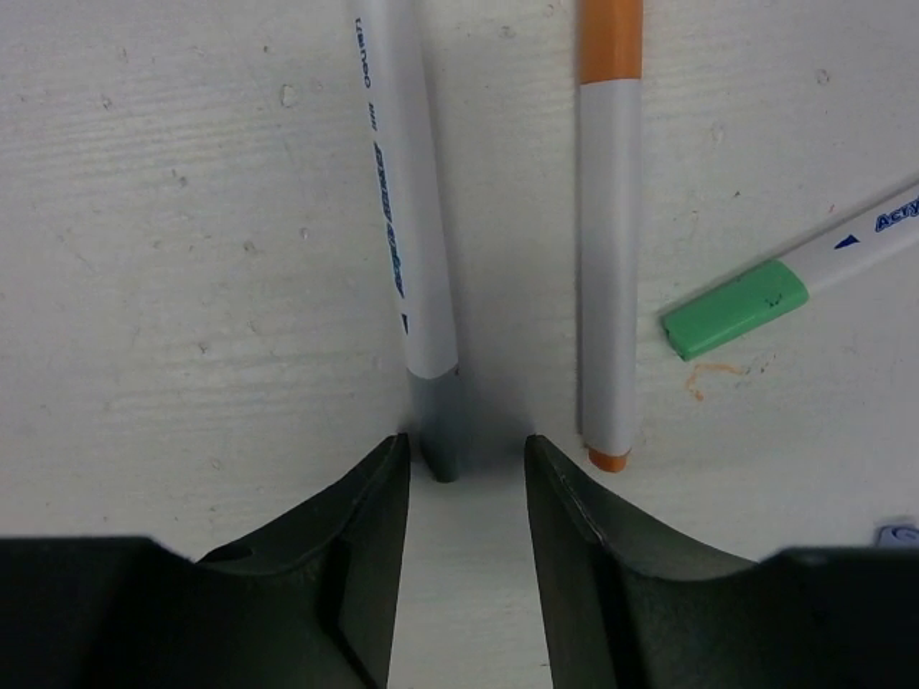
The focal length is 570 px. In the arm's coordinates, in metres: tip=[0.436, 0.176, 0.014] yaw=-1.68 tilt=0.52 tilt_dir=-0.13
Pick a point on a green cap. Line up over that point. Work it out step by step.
Green cap: at (741, 305)
Where the gripper would land: (465, 421)
Gap right in the picture ≈ 0.066 m
Gap up in the picture ≈ 0.032 m
Picture right, in the arm's axes = (cos(yaw), sin(yaw)) = (cos(-1.68), sin(-1.68)) = (-0.109, -0.994)
Picture up, in the arm's axes = (-sin(yaw), cos(yaw)) = (0.994, -0.109)
Move = gap right * picture right + gap up * picture up = 0.066 * (-0.109, -0.994) + 0.032 * (0.994, -0.109) = (0.025, -0.069) m
Goal = tip + move = (0.436, 0.176) + (0.025, -0.069) = (0.461, 0.107) m
Length of the move = sqrt(0.025^2 + (-0.069)^2) = 0.073 m
Already lined up (within 0.02 m)? 0.073 >= 0.02, so no
